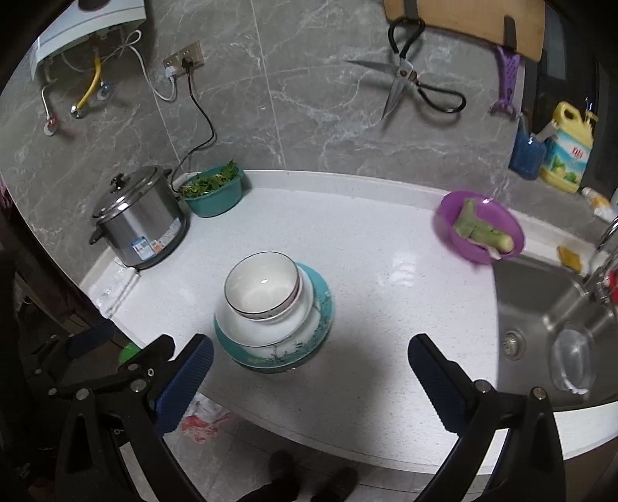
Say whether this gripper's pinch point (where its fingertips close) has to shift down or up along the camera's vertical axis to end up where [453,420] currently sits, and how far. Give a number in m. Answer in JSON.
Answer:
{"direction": "down", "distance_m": 0.021}

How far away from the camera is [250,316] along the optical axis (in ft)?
1.036

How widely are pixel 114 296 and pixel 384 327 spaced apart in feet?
2.133

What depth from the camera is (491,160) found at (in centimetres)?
38.8

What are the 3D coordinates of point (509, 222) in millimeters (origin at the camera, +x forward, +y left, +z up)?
(406, -471, 103)

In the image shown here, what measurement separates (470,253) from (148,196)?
72.6 centimetres

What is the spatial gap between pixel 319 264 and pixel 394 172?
0.305 metres

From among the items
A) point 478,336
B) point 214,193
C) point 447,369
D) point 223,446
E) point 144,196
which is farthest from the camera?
point 223,446

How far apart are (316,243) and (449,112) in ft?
1.353

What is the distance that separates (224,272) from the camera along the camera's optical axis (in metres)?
0.501

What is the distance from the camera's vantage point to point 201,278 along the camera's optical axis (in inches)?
19.66

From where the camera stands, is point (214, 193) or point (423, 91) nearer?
point (423, 91)

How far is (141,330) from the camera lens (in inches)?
16.60

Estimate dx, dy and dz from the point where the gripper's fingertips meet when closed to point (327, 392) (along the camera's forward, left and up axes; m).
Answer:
(0.188, -0.024, -0.153)

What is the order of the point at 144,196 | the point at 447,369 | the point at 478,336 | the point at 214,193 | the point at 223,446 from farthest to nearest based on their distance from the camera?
the point at 223,446
the point at 214,193
the point at 144,196
the point at 478,336
the point at 447,369

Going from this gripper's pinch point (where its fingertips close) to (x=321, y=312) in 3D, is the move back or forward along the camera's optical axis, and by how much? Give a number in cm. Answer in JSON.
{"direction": "forward", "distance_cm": 22.5}

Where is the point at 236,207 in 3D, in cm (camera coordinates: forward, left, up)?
(67.0, 22.1, 17.4)

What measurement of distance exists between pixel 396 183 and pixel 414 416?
51.5cm

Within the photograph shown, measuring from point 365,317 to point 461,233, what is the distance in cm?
27.5

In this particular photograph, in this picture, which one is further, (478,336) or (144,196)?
(144,196)

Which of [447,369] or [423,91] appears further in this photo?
[423,91]

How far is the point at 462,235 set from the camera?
1.387 feet

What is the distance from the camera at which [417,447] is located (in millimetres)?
236

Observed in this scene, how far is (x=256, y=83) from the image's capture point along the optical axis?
0.458m

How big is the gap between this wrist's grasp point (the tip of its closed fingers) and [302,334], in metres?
0.223

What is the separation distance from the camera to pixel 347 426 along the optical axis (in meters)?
0.279

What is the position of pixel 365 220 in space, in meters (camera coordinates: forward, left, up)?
(0.556, -0.134, 0.110)
